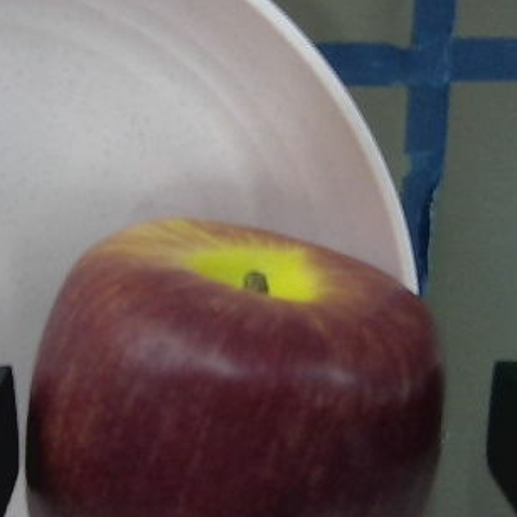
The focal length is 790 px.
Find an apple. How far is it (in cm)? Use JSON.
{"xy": [234, 423], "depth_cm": 11.3}
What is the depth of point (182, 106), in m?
0.167
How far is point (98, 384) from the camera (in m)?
0.121
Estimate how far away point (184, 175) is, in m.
0.173
